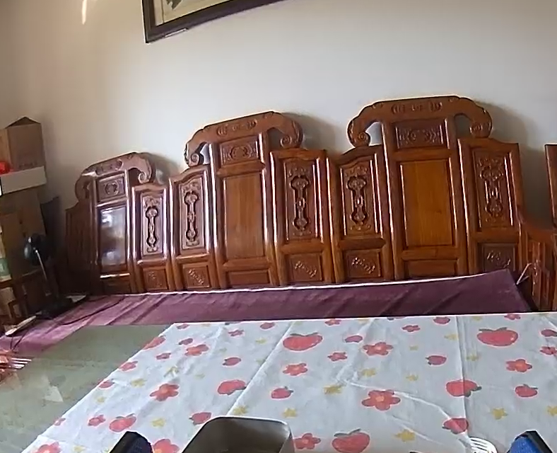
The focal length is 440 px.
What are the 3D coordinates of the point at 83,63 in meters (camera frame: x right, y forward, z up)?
(-1.033, 2.032, 0.898)

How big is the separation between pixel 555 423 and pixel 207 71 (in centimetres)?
177.8

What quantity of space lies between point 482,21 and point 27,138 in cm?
225.4

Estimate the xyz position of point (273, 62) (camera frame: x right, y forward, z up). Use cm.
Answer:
(-3.3, 169.3, 67.1)

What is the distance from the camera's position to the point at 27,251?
6.119 feet

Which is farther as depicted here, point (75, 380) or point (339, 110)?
point (339, 110)

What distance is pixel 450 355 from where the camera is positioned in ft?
2.235

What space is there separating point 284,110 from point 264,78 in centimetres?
16.3

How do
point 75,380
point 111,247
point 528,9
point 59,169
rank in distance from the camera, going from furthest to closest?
point 59,169 > point 111,247 > point 528,9 > point 75,380

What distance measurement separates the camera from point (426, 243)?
1469 millimetres

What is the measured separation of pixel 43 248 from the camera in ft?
6.293

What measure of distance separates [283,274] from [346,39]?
951 mm

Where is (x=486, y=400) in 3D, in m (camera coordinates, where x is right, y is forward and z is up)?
(0.295, 0.531, -0.239)

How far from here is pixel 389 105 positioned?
4.997ft

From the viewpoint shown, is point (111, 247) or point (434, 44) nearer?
point (434, 44)

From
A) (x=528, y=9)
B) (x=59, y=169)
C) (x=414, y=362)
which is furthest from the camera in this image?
(x=59, y=169)

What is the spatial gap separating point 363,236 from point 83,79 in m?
1.645

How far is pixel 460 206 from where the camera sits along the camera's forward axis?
4.684 feet

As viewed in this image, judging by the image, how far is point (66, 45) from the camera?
2056 millimetres

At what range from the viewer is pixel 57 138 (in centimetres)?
217.2

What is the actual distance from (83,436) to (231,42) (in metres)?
1.593

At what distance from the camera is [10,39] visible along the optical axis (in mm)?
2220

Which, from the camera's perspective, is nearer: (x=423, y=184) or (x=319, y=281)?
(x=423, y=184)
